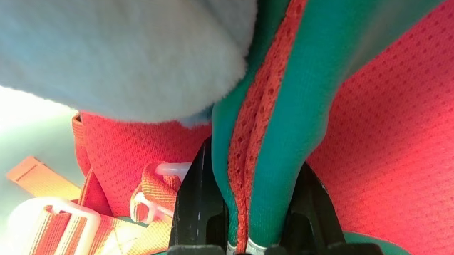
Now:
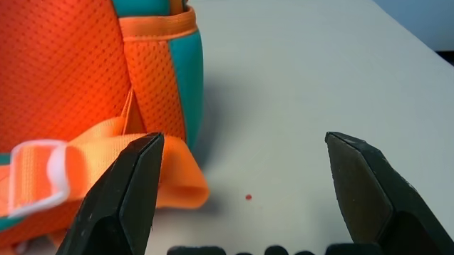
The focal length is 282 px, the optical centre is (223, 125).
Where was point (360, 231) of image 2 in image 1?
on the gripper
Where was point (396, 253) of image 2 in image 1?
on the gripper
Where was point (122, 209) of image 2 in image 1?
on the gripper
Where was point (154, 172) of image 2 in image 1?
on the gripper
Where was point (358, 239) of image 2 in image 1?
on the gripper
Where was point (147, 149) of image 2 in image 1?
on the gripper
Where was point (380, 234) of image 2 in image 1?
on the gripper
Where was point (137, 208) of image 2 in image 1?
on the gripper
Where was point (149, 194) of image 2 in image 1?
on the gripper
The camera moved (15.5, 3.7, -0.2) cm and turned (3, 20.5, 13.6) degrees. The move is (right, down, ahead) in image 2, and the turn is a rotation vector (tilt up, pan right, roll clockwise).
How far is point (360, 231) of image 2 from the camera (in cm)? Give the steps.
Same point in image 1: it moves with the camera, so can't triangulate
Estimated depth ~ 9.4 cm
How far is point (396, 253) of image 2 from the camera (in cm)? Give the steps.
Same point in image 1: it moves with the camera, so can't triangulate
Estimated depth ~ 8.0 cm
